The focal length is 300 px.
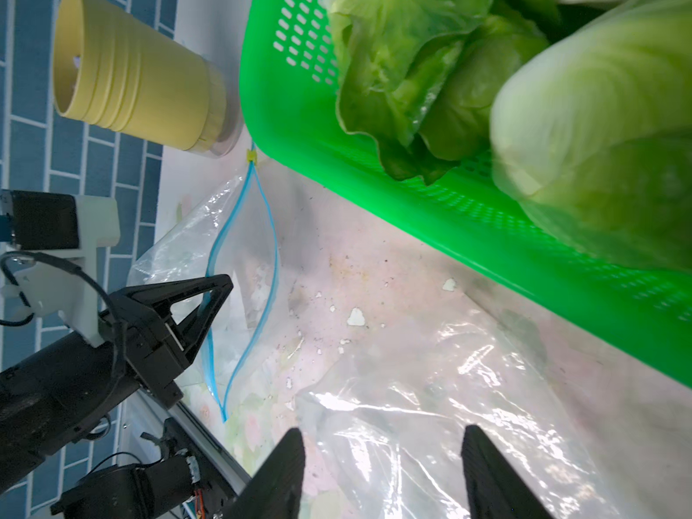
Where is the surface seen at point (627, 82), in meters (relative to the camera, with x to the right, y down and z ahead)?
(0.092, -0.054, 0.090)

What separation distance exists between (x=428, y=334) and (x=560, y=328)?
9.6 cm

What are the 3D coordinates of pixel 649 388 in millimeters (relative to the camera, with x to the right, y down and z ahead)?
(178, 70, 153)

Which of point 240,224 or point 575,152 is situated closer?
point 575,152

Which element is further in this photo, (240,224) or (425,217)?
(240,224)

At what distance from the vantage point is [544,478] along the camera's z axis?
0.604ft

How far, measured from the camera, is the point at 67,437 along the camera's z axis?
18.8 centimetres

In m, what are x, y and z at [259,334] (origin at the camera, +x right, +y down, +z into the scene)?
(-0.107, 0.090, 0.387)

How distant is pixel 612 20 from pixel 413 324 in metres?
0.21

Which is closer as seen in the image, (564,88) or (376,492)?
(564,88)

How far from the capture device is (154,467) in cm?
42.7

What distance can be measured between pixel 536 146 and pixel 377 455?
0.27 m

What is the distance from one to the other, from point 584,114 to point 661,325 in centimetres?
7.6

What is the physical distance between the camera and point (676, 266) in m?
0.09

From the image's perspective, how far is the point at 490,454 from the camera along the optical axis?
2.91 inches

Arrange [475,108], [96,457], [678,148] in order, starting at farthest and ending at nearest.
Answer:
1. [96,457]
2. [475,108]
3. [678,148]

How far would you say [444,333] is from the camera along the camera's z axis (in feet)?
0.77

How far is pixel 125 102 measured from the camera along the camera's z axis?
32.8cm

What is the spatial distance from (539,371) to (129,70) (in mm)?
439

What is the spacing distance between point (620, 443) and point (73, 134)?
76.2cm

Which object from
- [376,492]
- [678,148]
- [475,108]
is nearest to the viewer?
[678,148]

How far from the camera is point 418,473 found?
24.3 centimetres

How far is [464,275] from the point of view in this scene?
225 millimetres
